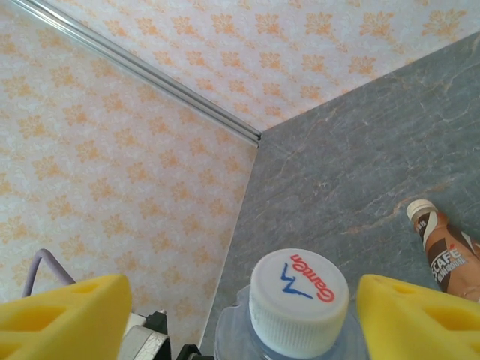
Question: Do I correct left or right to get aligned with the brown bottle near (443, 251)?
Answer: right

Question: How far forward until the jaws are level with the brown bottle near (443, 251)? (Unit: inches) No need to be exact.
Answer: 7 inches

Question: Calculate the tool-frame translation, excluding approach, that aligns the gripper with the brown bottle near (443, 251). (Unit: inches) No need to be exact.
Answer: right by 8 inches / down by 5 inches

